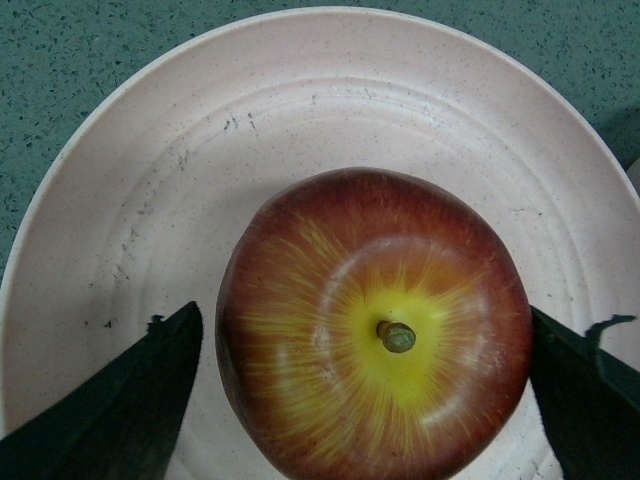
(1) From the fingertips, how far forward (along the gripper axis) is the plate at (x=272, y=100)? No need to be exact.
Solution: 0.08m.
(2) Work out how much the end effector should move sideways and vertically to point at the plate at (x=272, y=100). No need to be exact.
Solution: Left 0.03m, up 0.04m.
